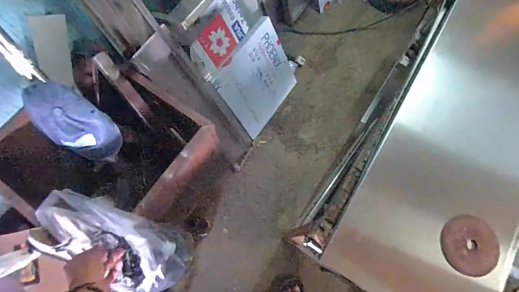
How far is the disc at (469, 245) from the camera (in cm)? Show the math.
Edge pixels: (469, 215), (469, 276)
Physical size ≈ 9.6 cm
Size in pixels = 276 − 215 = 61 px
Focal length ≈ 300 px
Distance = focal length × physical size ÷ size in pixels = 300 × 9.6 ÷ 61 = 47.2 cm
